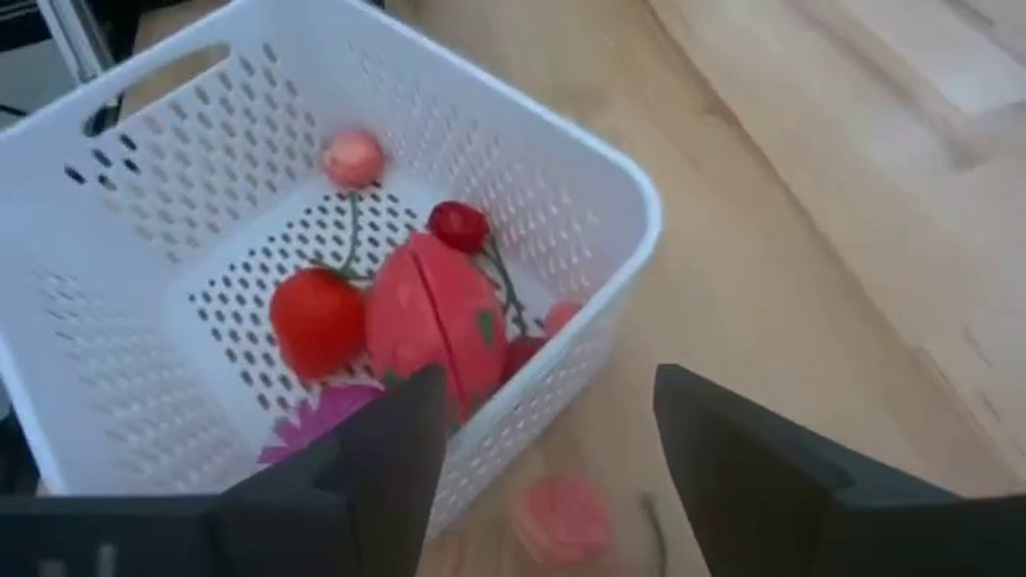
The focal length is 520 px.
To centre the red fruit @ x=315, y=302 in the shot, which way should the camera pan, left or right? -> Left
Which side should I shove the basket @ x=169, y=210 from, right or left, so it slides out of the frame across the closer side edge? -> Right
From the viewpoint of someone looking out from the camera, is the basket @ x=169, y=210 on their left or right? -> Left
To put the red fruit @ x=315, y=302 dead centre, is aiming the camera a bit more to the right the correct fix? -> No
